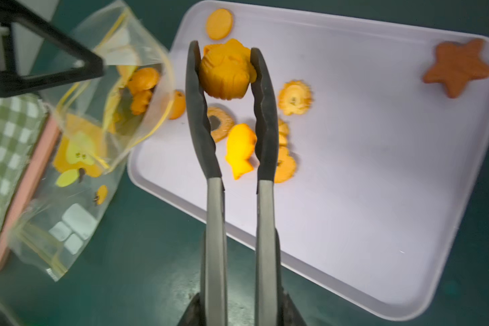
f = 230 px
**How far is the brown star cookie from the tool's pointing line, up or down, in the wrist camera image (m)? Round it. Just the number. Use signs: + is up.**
+0.08

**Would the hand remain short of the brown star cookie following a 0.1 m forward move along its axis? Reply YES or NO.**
YES

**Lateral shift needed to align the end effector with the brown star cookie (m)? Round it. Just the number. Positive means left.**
-0.21

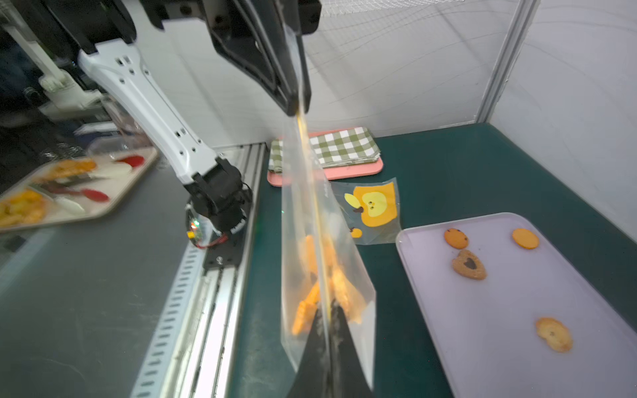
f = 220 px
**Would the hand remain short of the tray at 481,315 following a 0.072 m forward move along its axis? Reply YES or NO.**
YES

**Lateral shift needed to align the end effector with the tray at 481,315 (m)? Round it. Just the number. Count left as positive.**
-0.24

